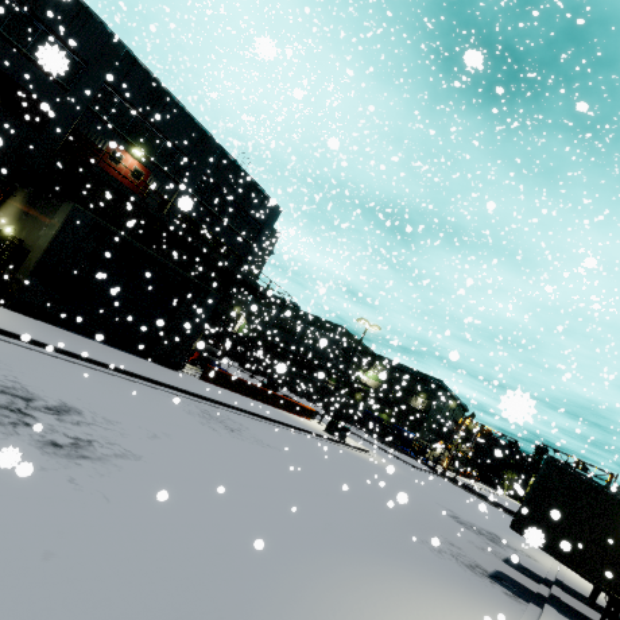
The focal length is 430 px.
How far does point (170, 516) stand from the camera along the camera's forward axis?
742 centimetres

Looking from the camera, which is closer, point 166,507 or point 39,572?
point 39,572

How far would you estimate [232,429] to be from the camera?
17.6 meters

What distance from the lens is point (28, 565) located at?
475 cm

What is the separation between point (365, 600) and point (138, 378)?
13048 mm

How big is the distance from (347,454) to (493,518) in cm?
1707

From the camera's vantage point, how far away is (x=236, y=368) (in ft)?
208

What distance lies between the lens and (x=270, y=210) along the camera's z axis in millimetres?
37257

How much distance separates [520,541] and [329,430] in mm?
15386

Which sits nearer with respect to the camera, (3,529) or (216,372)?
(3,529)

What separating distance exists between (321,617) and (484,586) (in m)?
8.87

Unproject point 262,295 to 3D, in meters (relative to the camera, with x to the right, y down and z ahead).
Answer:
(-4.14, -1.20, 39.02)

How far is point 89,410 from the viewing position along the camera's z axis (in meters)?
11.1

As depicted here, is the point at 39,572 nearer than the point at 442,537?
Yes

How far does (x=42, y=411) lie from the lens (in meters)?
9.44

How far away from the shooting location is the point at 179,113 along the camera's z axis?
29.2m

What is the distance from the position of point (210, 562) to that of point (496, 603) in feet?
31.0

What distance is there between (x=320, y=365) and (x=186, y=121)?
54.9 metres

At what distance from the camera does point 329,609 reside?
6.81 metres

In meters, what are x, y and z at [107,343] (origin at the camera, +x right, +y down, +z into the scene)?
(-9.79, 1.65, 21.75)

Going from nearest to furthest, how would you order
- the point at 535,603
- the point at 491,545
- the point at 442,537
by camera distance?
the point at 535,603
the point at 442,537
the point at 491,545

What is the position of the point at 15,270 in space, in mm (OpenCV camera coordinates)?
(-12599, -1677, 19589)

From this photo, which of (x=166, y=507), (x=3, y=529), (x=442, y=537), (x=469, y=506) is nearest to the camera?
(x=3, y=529)
